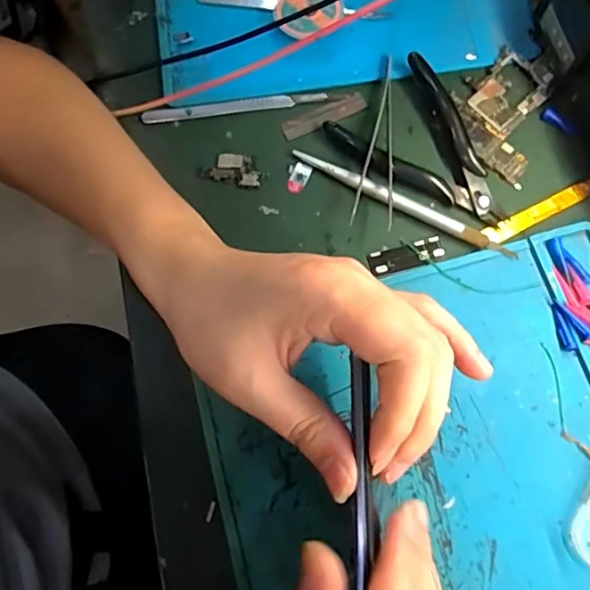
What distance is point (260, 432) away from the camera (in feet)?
0.983

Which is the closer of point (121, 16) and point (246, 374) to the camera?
point (246, 374)

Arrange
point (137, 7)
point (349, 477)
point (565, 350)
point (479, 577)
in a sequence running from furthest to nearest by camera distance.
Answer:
point (137, 7) > point (565, 350) > point (479, 577) > point (349, 477)

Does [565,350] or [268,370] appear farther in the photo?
[565,350]

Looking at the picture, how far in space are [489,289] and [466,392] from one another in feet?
0.202

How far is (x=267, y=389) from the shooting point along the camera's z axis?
216 mm

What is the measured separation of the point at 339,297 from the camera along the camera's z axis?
202mm

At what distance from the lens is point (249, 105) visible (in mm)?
366

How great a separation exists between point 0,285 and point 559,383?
4.412 feet

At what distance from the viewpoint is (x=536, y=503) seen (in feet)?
0.945

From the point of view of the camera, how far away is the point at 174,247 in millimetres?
253

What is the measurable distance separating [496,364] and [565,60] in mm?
186

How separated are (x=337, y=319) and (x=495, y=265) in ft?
0.535

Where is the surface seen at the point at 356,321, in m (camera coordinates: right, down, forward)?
(0.022, 0.009, 0.198)

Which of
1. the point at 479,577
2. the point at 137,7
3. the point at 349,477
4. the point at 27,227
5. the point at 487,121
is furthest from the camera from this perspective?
the point at 27,227

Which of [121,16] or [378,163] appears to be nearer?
[378,163]

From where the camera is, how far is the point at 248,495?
291 millimetres

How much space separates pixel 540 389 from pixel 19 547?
1.107 feet

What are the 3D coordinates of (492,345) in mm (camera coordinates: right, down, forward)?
(109, 28, 311)

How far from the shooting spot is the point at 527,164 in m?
0.348

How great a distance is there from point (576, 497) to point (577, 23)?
0.854ft

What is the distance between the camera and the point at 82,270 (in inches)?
54.53

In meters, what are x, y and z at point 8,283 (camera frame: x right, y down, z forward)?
(-0.690, -0.027, 1.354)
